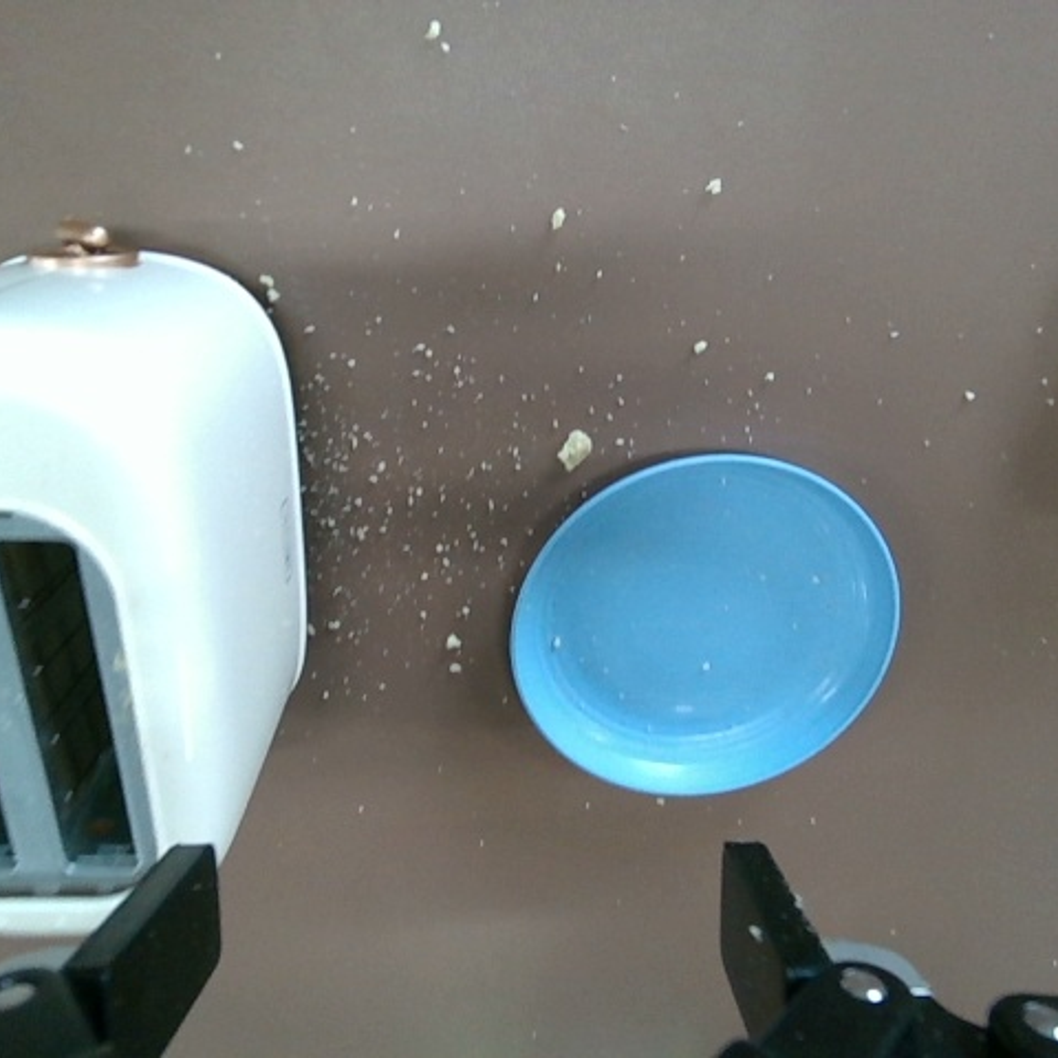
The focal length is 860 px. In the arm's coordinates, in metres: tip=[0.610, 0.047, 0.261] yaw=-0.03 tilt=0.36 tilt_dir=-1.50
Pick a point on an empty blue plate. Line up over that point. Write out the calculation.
Empty blue plate: at (706, 622)
Where the gripper would land: (481, 426)
Gap right in the image: about 0.113 m
Gap up in the image: about -0.110 m
Image right, in the arm's axes = (cos(yaw), sin(yaw)) = (cos(-0.03), sin(-0.03)) = (1.000, -0.030)
Image up, in the arm's axes = (-sin(yaw), cos(yaw)) = (0.030, 1.000)
Move = gap right * image right + gap up * image up = 0.113 * (1.000, -0.030) + (-0.110) * (0.030, 1.000) = (0.110, -0.113) m
Goal = tip + move = (0.610, 0.047) + (0.110, -0.113) = (0.720, -0.066) m
Distance to move = sqrt(0.110^2 + (-0.113)^2) = 0.158 m
Lined up before the move (within 0.02 m)? 0.158 >= 0.02, so no
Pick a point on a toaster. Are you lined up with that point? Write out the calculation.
Toaster: at (36, 574)
Where the gripper would land: (481, 426)
Gap right in the image: about -0.142 m
Gap up in the image: about 0.003 m
Image right, in the arm's axes = (cos(yaw), sin(yaw)) = (cos(-0.03), sin(-0.03)) = (1.000, -0.030)
Image up, in the arm's axes = (-sin(yaw), cos(yaw)) = (0.030, 1.000)
Move = gap right * image right + gap up * image up = -0.142 * (1.000, -0.030) + 0.003 * (0.030, 1.000) = (-0.142, 0.007) m
Goal = tip + move = (0.610, 0.047) + (-0.142, 0.007) = (0.468, 0.054) m
Distance to move = sqrt((-0.142)^2 + 0.007^2) = 0.142 m
Lined up (within 0.02 m)? 0.142 >= 0.02, so no
